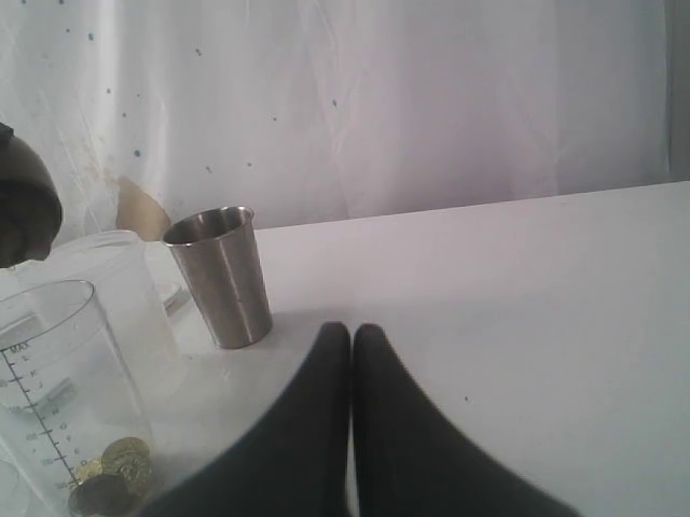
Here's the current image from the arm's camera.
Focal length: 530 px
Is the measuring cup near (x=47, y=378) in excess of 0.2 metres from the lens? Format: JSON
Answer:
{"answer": true}
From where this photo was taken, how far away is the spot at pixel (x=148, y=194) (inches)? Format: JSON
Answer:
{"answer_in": 35.2}
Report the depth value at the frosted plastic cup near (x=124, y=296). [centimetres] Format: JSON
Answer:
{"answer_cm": 42.5}
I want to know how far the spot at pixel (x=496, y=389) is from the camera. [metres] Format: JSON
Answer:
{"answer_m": 0.399}
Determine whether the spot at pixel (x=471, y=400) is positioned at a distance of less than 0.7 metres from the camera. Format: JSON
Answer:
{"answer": true}
